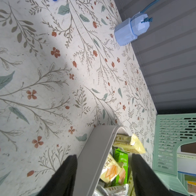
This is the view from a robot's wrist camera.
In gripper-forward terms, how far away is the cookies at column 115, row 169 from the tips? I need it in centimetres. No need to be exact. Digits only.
7
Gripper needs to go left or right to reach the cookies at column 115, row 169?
right
